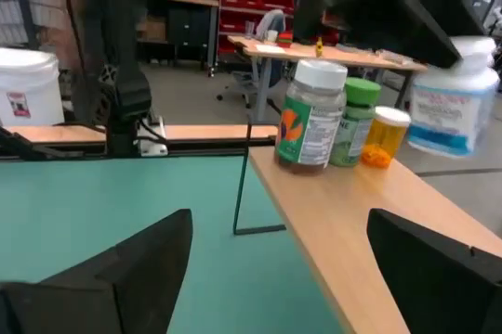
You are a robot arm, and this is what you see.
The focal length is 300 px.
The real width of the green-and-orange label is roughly 58 mm.
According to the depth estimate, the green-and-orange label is 295 mm from the camera.
